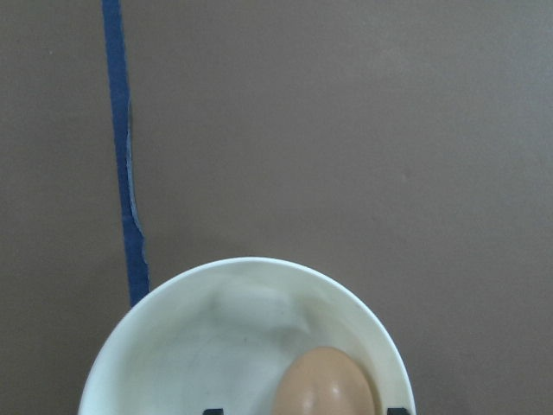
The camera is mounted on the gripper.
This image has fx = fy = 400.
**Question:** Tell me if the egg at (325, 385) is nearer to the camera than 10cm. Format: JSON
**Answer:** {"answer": false}

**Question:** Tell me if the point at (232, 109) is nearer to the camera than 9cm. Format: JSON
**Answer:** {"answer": false}

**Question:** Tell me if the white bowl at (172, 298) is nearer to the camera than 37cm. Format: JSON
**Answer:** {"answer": true}

